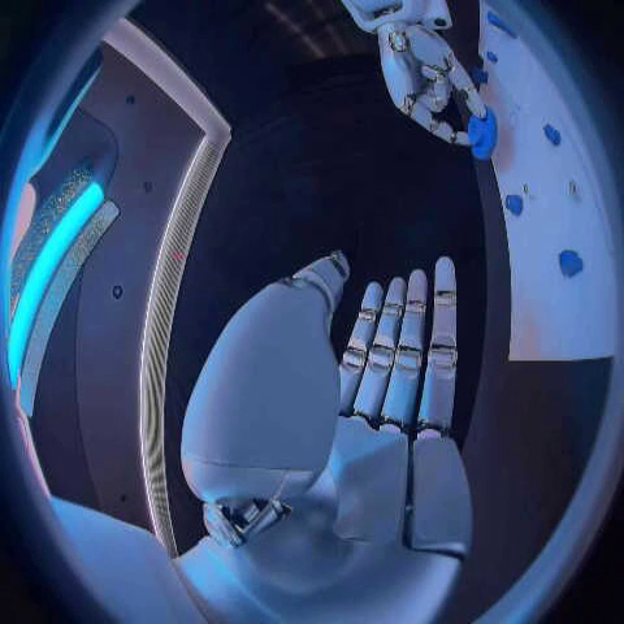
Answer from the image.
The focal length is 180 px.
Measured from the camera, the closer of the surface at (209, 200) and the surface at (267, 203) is the surface at (267, 203).
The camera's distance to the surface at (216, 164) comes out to 117.8 centimetres.
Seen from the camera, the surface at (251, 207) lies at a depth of 87.3 centimetres.
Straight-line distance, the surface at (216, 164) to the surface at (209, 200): 34.1 centimetres.
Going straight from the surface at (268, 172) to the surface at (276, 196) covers 20.1 centimetres.
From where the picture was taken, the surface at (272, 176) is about 84.7 centimetres away.
